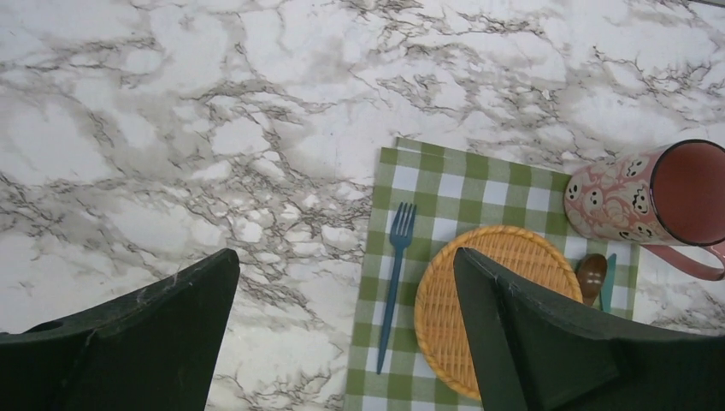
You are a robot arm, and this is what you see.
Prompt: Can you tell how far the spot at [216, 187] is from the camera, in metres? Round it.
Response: about 0.38 m

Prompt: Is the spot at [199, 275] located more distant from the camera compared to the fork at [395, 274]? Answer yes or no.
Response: no

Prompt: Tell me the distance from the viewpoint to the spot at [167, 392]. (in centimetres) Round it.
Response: about 9 cm

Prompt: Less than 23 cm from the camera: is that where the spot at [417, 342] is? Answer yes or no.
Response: no

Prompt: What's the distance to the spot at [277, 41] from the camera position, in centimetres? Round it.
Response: about 39 cm

